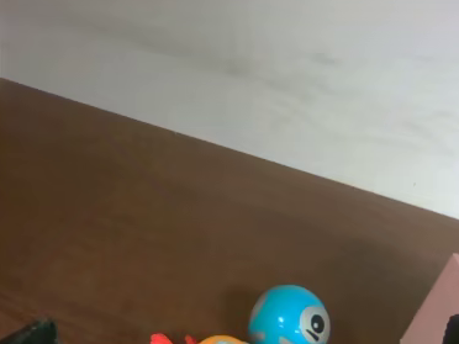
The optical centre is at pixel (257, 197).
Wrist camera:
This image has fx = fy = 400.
Could you work out the 3D offset from the gripper's fingertips to the blue ball? Three numbers please, in inches, along the camera axes: x right, y down, z forward. (0.9, 2.0, 7.1)
Report the 3D vector pointing from the gripper's fingertips to the eye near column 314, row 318. Axes: x right, y down, z forward. Units: inches. (1.6, 2.0, 7.2)
